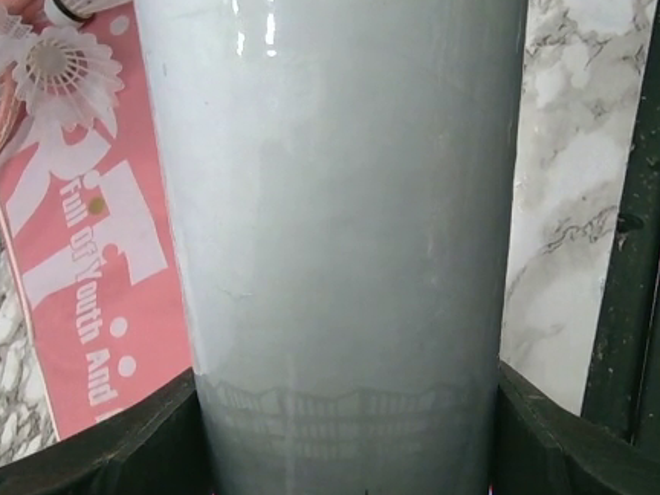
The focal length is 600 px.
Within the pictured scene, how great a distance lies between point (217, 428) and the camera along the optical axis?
10.9 cm

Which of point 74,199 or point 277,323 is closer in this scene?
point 277,323

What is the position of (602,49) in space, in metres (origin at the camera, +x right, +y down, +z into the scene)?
(0.147, -0.107, 0.319)

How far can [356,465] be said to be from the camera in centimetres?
9.7

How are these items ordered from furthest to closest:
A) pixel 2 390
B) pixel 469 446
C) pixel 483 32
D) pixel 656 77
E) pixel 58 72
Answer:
1. pixel 58 72
2. pixel 2 390
3. pixel 656 77
4. pixel 469 446
5. pixel 483 32

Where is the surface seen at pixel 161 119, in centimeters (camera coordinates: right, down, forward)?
(-2.6, -1.9, 9.7)

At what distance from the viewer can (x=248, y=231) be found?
0.09 metres

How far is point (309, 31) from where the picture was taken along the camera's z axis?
7.9 centimetres

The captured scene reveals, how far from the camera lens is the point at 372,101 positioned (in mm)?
82

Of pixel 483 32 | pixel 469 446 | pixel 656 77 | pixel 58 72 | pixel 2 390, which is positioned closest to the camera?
pixel 483 32

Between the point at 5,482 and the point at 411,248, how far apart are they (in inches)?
2.45

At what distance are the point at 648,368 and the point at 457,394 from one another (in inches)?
8.49

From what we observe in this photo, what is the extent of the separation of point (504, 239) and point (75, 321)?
32.8cm

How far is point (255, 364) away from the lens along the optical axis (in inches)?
3.76

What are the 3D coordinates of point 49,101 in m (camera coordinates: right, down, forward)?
(-0.194, -0.100, 0.441)

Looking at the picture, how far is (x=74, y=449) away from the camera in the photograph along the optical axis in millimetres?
91

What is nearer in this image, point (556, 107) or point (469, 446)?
point (469, 446)

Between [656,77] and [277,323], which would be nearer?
[277,323]

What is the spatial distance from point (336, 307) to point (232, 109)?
32 millimetres

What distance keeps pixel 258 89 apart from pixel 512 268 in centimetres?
24.6

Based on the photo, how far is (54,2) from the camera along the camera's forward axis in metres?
0.43

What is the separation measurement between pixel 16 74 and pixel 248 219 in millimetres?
392

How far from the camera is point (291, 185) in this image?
0.09 m
